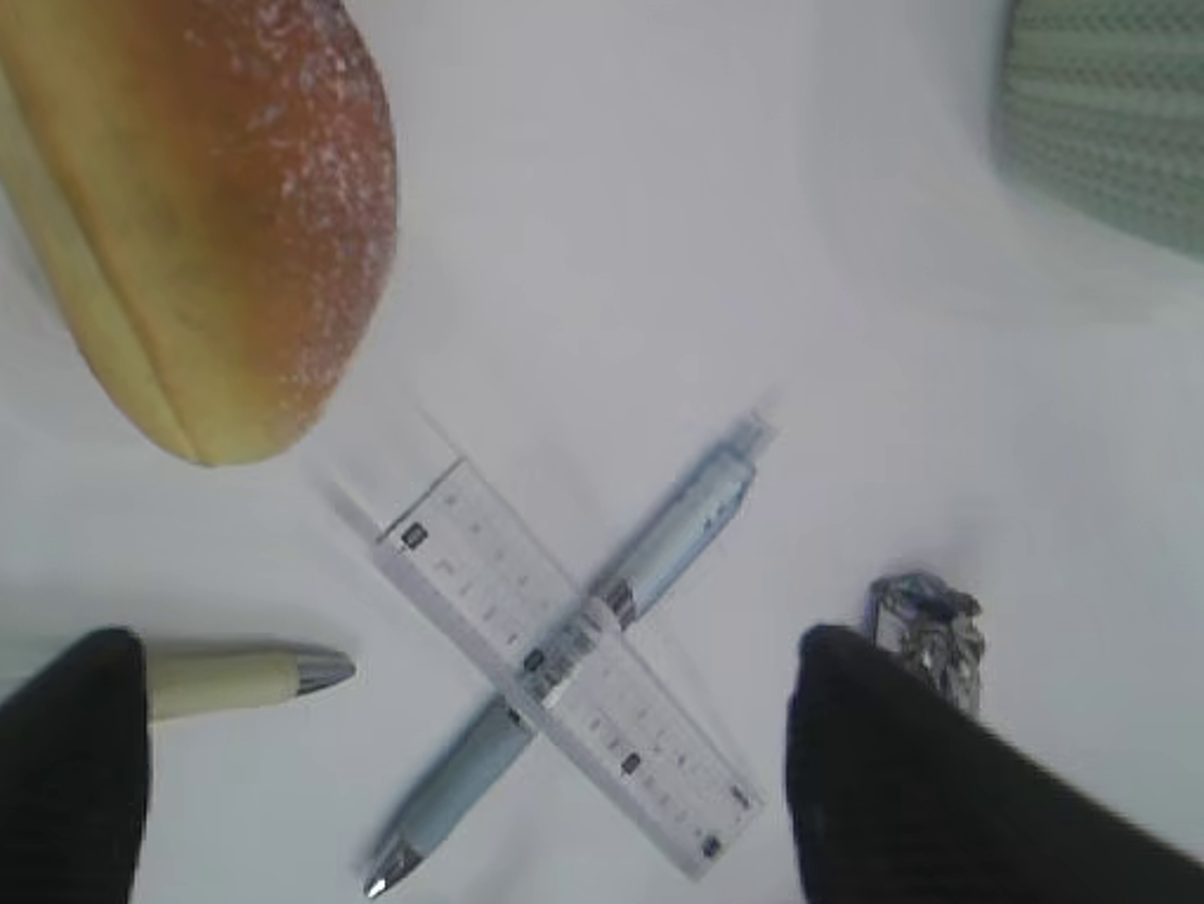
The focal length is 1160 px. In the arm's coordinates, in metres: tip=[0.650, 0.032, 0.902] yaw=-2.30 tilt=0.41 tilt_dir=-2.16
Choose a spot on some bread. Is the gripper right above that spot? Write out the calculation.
Bread: pixel (156, 64)
Spot straight below the gripper: (264, 447)
Gap right in the image ≈ -0.016 m
Gap up in the image ≈ 0.062 m
Image right, in the arm's axes = (cos(yaw), sin(yaw)) = (cos(-2.30), sin(-2.30)) = (-0.666, -0.746)
Image up, in the arm's axes = (-sin(yaw), cos(yaw)) = (0.746, -0.666)
Move = gap right × image right + gap up × image up = -0.016 × (-0.666, -0.746) + 0.062 × (0.746, -0.666) = (0.057, -0.029) m
New position = tip + move = (0.650, 0.032) + (0.057, -0.029) = (0.707, 0.003) m
Distance to move = √(0.057² + (-0.029)²) = 0.064 m
Lined up (within 0.02 m)? 0.064 ≥ 0.02, so no
